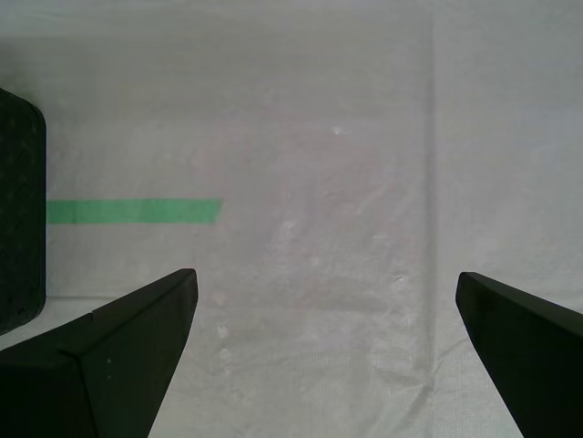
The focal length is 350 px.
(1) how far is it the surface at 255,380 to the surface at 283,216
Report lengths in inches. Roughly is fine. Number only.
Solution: 5
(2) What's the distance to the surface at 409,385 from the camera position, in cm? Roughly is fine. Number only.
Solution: 28
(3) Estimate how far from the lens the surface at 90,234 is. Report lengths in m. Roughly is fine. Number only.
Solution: 0.28
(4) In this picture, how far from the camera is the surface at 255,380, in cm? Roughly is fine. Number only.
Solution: 28
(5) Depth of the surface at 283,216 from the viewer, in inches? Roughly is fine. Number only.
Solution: 11
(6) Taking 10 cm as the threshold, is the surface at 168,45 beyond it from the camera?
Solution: yes
